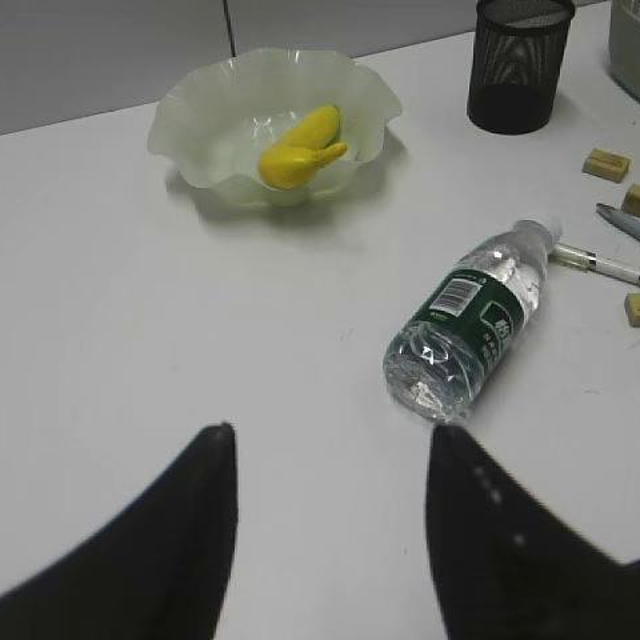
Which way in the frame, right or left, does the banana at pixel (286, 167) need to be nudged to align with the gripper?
right
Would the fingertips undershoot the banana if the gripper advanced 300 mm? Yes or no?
yes
